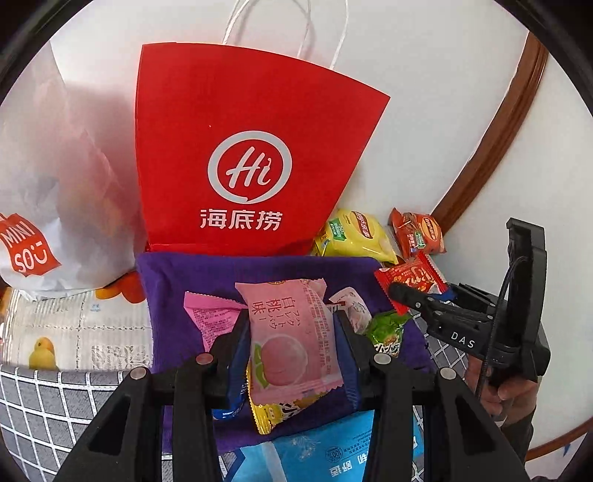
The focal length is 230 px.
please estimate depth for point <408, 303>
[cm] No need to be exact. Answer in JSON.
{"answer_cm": 19}
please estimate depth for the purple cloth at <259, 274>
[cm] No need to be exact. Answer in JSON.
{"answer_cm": 30}
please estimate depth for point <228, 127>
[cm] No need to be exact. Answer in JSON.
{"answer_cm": 17}
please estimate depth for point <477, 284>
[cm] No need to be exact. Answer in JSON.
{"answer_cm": 48}
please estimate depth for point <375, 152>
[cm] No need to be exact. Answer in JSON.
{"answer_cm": 36}
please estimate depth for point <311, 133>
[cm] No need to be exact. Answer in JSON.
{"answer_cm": 19}
